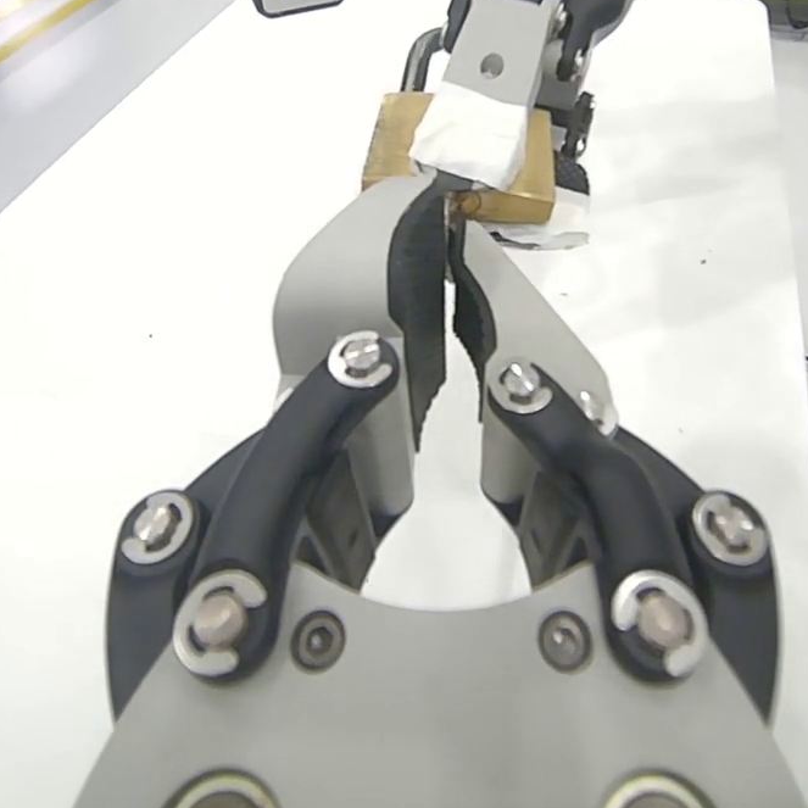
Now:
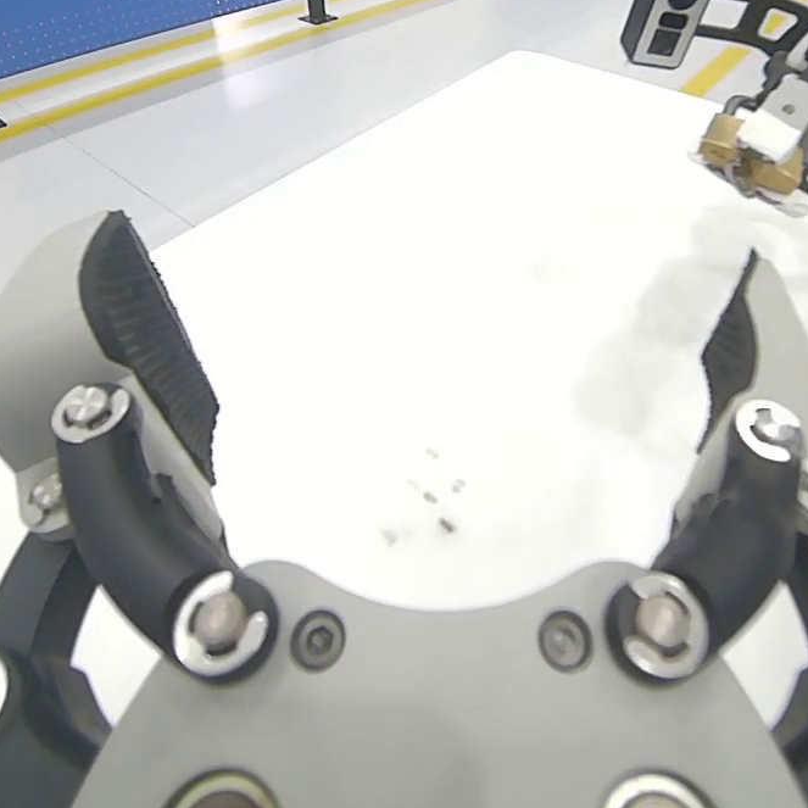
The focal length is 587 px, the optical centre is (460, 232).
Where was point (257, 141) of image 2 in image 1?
[57, 146]
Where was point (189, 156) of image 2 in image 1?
out of view
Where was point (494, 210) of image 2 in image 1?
[252, 203]
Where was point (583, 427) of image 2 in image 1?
hidden
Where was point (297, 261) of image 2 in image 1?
[0, 359]
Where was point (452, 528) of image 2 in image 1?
hidden
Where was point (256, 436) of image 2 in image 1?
out of view
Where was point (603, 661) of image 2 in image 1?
on the gripper
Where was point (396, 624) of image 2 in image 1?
on the gripper
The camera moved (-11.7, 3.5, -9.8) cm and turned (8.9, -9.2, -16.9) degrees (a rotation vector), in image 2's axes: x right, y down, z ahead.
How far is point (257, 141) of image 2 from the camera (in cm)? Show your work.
Match in image 1: (57, 146)
Lens distortion: too large to triangulate
Depth: about 186.5 cm
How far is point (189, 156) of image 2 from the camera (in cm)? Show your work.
Match in image 1: out of view, so can't triangulate
Depth: about 176.8 cm
